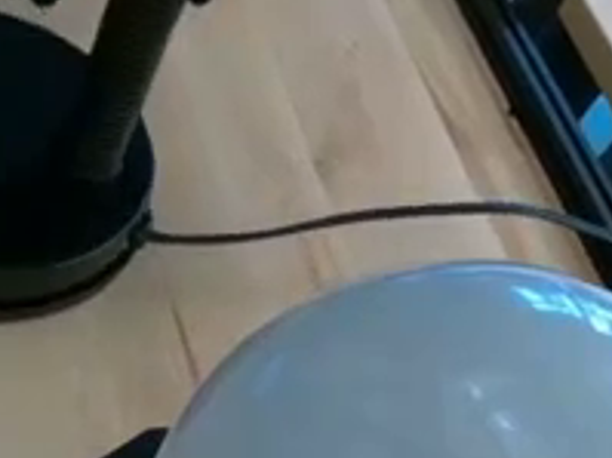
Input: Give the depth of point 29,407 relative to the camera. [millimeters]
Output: Around 334 millimeters
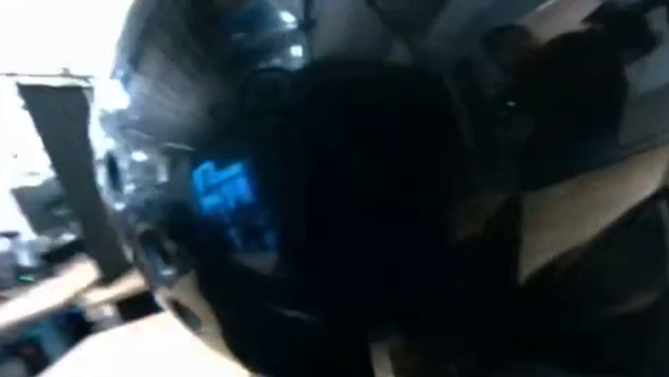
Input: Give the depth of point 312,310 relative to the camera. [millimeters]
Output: Around 70 millimeters
